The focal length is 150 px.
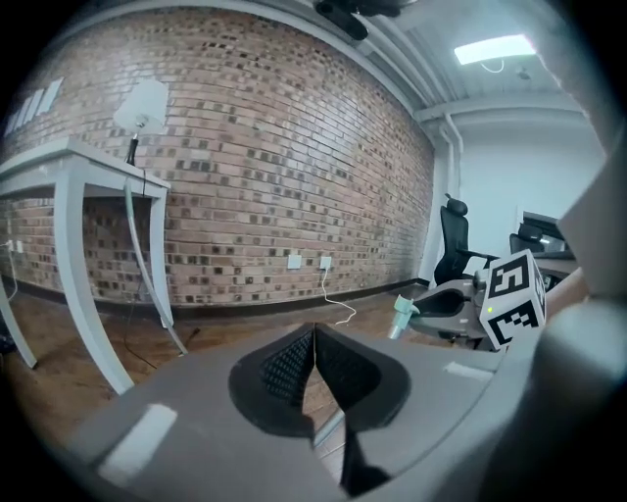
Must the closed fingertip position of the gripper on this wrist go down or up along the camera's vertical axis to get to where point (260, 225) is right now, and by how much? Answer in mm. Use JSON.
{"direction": "up", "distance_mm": 207}

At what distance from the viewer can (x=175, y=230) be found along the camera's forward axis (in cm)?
59.4

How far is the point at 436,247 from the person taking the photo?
1.97 meters

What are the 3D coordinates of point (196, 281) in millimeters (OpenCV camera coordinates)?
(-649, 169, 694)

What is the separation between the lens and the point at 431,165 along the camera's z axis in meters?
1.81

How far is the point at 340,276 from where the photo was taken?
1225mm

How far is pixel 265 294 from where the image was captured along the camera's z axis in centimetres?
92.0

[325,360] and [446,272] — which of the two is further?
[446,272]

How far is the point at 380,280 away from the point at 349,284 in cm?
50.5

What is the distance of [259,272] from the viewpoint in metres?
0.87

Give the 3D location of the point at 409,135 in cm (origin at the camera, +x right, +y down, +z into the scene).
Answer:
(120.3, -145.1, 137.1)

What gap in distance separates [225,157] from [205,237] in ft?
1.44

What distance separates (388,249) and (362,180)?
79.9 centimetres

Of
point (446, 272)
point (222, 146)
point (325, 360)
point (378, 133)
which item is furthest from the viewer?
point (378, 133)

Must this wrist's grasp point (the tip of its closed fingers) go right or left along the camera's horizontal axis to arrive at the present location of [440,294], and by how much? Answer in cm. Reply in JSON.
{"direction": "right", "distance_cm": 20.9}

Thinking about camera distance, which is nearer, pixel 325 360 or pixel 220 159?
pixel 325 360

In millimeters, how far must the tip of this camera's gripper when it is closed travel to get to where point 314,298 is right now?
1065

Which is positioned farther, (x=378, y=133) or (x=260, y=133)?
(x=378, y=133)

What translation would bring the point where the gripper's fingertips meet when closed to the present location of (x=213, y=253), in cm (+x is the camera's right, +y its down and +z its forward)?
(-54.9, -4.4, 60.7)

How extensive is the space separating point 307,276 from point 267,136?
934 mm

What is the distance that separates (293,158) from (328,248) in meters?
0.66

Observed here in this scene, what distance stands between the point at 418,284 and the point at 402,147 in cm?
204.0

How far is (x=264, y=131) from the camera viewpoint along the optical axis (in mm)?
690

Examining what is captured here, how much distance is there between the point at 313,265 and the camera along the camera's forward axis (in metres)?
1.06

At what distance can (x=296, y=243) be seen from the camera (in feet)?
3.14

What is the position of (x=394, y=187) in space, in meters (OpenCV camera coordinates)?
(0.855, -0.670, 1.366)

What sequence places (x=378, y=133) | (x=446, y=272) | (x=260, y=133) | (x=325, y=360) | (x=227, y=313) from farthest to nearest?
(x=378, y=133)
(x=446, y=272)
(x=227, y=313)
(x=260, y=133)
(x=325, y=360)
